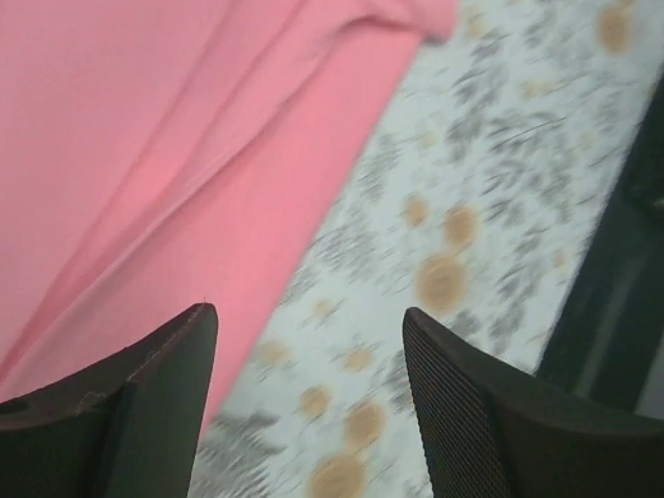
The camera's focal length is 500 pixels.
### How much distance lies between the point at (644, 301) and the point at (79, 204), point to point?
(a) 0.879 m
(b) 0.440 m
(c) 0.220 m
(d) 1.757 m
(b)

### How much distance lies between the point at (19, 358) and the point at (348, 19), point to point?
(a) 0.444 m
(b) 0.255 m
(b)

### How much distance lies between the point at (196, 129) and the point at (50, 400), point to point?
(a) 0.440 m
(b) 0.217 m
(c) 0.107 m
(b)

### is the point at (348, 19) behind the point at (50, 400) depth-wise
(a) Yes
(b) No
(a)

### How far is the point at (79, 204) from me, looking through this camera?
(a) 0.156 m
(b) 0.099 m
(c) 0.062 m
(d) 0.248 m
(d)

### Is the point at (19, 358) nearer to the camera than the point at (561, 269), or the other way round?
(a) the point at (19, 358)
(b) the point at (561, 269)
(a)

### Work out how far the point at (644, 301) is from the camera's viewpoint.
(a) 0.797 m
(b) 0.432 m
(c) 1.468 m
(b)

